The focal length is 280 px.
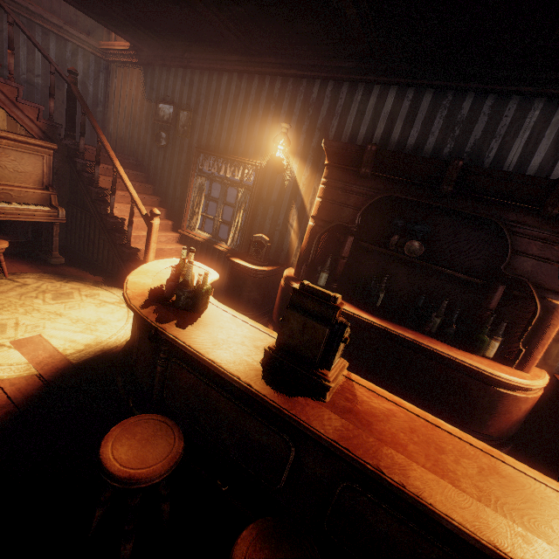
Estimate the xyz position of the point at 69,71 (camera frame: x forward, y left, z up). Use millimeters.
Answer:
(4719, 3546, 3517)

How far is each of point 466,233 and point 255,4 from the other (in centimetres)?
360

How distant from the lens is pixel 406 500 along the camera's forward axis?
1254mm

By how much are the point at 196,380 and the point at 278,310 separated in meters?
2.24

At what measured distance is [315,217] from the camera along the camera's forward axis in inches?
156

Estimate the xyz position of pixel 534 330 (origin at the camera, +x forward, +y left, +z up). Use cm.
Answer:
(296, -270, -54)

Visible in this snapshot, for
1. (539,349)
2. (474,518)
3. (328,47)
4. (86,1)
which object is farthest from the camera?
(86,1)

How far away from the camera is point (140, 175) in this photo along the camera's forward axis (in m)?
5.91

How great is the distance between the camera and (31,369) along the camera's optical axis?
253 cm

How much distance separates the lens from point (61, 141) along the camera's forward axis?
4.92 metres

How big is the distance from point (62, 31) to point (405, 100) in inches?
259

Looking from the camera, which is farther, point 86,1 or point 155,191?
point 155,191

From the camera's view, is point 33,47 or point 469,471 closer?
point 469,471

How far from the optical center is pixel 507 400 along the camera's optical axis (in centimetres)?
285

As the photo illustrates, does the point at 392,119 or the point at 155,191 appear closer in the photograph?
the point at 392,119

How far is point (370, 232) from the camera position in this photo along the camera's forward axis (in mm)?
3951

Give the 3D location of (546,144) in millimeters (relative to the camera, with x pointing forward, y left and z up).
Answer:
(3020, -2883, 1458)

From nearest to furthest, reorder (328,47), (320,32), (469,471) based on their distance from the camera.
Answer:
1. (469,471)
2. (320,32)
3. (328,47)

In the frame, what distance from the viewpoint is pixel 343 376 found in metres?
2.02

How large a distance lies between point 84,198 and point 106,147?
1.17 m

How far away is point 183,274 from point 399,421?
6.27 ft

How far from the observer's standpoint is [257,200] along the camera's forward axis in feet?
15.9

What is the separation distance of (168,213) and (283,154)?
2.88 metres
